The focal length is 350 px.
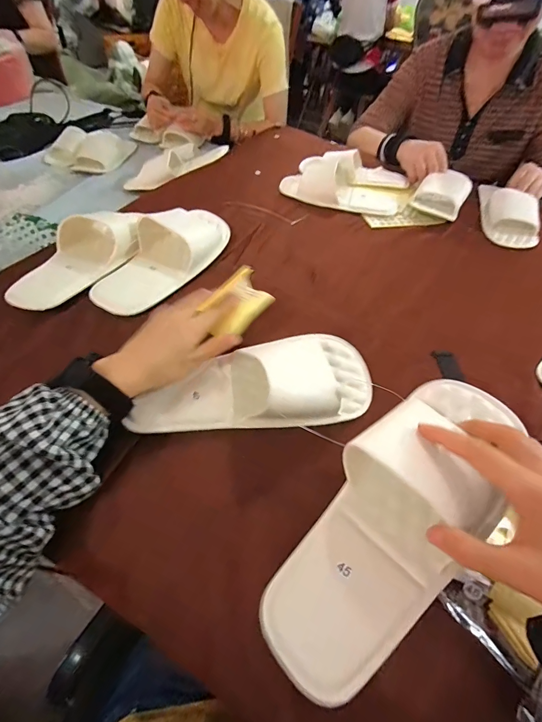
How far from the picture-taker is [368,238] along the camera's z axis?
2.072 ft

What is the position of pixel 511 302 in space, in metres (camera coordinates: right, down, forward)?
(0.373, -0.091, 0.542)

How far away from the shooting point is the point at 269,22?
0.97 m

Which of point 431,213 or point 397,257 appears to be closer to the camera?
point 397,257

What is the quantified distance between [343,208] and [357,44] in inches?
80.87

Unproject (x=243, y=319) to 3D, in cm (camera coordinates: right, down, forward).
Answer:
(-3.2, -4.9, 41.6)

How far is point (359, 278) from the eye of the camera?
0.56m

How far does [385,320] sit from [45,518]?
453 millimetres

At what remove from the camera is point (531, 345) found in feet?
1.58

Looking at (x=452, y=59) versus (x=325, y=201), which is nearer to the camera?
(x=325, y=201)

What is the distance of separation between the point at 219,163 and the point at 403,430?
71.7cm

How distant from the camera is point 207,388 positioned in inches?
15.37

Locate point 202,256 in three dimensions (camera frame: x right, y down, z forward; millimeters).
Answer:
(-102, -156, 521)

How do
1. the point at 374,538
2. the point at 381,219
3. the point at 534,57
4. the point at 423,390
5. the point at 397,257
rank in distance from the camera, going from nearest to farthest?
1. the point at 374,538
2. the point at 423,390
3. the point at 397,257
4. the point at 381,219
5. the point at 534,57

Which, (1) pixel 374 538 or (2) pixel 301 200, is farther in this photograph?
(2) pixel 301 200

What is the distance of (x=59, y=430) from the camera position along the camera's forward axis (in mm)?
282

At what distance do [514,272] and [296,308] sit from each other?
39.5 cm

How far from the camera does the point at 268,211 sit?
667 millimetres

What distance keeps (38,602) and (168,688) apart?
0.59 meters

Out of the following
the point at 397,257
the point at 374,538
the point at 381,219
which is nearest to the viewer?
the point at 374,538

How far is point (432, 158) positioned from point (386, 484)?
694 millimetres

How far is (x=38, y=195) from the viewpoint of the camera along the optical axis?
771mm

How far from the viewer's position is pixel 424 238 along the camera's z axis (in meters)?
0.64
